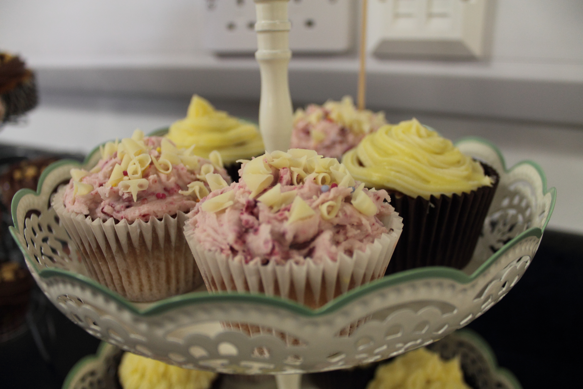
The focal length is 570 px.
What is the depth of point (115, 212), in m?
0.24
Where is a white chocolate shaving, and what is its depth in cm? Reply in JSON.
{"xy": [277, 197], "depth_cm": 20.0}
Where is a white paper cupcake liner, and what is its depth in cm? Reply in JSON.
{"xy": [297, 276], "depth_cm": 19.5}
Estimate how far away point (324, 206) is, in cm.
19.7
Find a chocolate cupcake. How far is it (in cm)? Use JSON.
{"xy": [426, 192], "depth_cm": 25.2}
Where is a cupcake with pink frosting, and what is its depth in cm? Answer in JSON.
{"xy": [293, 229], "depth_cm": 19.4}
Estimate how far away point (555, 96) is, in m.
0.33
